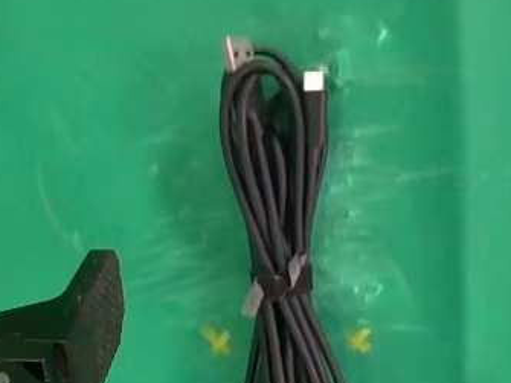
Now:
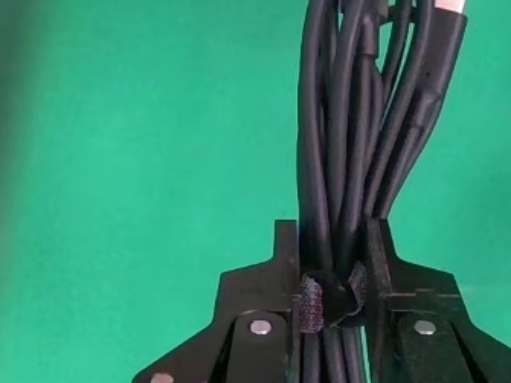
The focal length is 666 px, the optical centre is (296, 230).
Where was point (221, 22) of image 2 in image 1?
out of view
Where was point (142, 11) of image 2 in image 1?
out of view
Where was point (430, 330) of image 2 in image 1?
on the gripper
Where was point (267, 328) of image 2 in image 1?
on the gripper
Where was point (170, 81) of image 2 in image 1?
out of view
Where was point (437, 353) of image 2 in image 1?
on the gripper
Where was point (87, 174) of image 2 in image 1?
out of view
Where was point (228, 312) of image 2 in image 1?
on the gripper
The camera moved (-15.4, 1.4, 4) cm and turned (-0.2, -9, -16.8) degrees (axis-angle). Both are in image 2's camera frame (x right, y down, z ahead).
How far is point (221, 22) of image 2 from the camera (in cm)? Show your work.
In image 1: out of view, so can't triangulate
Depth by eye ≈ 31.0 cm
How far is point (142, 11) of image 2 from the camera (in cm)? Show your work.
In image 1: out of view, so can't triangulate
Depth by eye ≈ 32.3 cm
